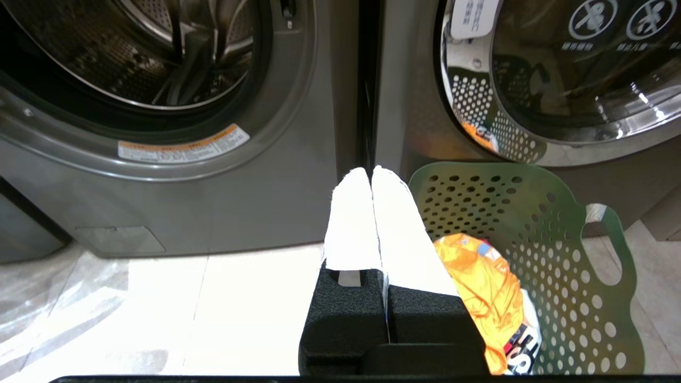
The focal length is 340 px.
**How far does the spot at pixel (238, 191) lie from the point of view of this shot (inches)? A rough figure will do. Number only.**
28

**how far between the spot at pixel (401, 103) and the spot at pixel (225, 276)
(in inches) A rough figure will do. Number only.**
24

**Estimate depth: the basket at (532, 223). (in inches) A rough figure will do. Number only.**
27

